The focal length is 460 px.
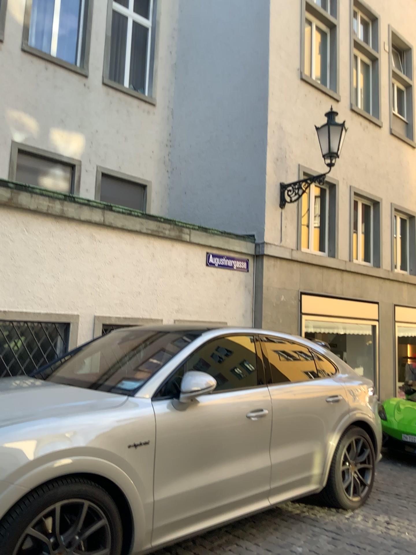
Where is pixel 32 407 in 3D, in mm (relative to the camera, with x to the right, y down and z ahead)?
(-1004, 782, 2648)

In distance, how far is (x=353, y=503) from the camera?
4188 mm

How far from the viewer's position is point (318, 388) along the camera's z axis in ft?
13.3

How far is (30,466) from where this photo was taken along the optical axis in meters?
2.28

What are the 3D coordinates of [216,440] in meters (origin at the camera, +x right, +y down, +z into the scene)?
(0.07, 1.15, 3.15)

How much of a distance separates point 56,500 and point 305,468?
2204 millimetres

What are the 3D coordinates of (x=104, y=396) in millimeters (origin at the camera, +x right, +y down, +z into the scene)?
(-652, 791, 2912)

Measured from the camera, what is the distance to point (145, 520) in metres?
2.69

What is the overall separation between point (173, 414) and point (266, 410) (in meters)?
0.91

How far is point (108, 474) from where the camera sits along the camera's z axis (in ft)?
8.28

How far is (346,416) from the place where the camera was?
4.26 m

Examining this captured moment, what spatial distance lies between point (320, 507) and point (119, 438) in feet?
8.11

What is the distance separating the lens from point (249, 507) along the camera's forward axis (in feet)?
10.8

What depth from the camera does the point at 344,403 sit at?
4227 mm

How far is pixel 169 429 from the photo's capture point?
288cm
